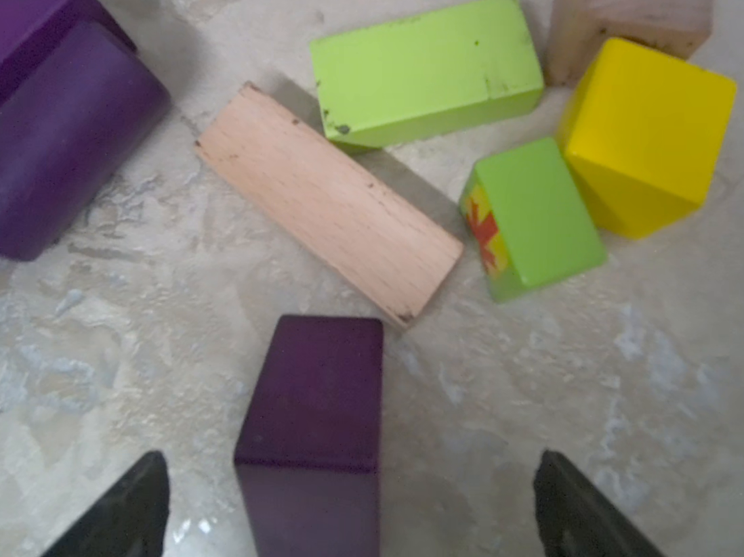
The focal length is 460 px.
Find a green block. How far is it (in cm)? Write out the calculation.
Pixel: (439, 72)
Edges: (320, 101), (534, 49)
Apparent span = √((534 − 320)² + (101 − 49)²) = 220 px
Actual span ≈ 5.9 cm
Depth = focal length × actual span / apparent span = 460 × 5.9 / 220 = 12.3 cm
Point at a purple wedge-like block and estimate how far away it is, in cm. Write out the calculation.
Pixel: (308, 438)
Edges: (237, 444), (379, 447)
Apparent span = √((379 − 237)² + (447 − 444)²) = 142 px
Actual span ≈ 2.9 cm
Depth = focal length × actual span / apparent span = 460 × 2.9 / 142 = 9.4 cm
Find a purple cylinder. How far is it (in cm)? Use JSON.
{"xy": [24, 176], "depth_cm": 11.6}
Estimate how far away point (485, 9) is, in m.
0.128
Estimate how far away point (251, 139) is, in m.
0.125
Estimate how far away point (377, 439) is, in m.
0.094
